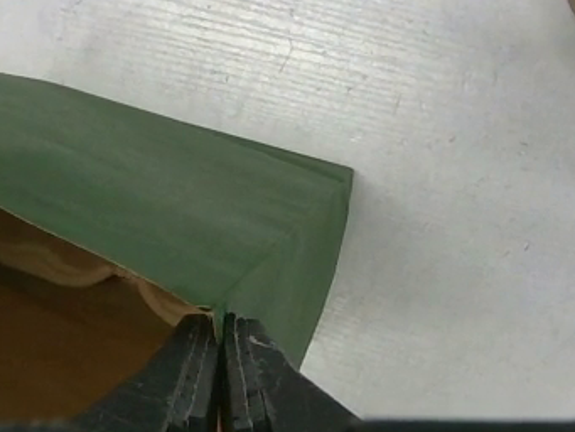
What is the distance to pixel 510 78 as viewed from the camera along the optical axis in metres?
0.37

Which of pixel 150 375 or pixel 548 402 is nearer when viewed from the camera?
pixel 150 375

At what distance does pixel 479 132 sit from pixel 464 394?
151 mm

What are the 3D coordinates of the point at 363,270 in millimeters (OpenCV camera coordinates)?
(43, 32, 396)

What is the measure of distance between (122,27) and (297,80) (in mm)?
113

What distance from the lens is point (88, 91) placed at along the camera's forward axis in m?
0.40

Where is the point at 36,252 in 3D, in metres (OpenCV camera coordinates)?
(-0.134, 0.019, 0.344)

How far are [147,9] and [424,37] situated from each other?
162mm

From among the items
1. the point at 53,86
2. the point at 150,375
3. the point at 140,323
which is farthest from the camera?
the point at 53,86

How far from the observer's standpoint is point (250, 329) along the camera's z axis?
0.12m

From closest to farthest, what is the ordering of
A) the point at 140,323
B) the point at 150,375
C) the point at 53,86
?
1. the point at 150,375
2. the point at 140,323
3. the point at 53,86

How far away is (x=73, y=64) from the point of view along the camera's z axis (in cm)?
40.3

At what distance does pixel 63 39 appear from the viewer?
1.318 ft

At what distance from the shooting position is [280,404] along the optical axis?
0.09 m

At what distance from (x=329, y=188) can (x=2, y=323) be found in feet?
0.57

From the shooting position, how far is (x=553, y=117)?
1.216 ft

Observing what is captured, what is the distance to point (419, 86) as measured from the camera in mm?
378

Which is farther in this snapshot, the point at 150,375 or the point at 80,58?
the point at 80,58

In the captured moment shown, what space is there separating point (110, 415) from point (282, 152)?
31.2 centimetres

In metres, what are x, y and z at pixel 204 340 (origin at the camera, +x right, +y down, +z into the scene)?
(-0.015, 0.022, 0.115)

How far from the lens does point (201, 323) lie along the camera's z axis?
0.12 meters

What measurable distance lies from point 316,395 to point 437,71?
313mm
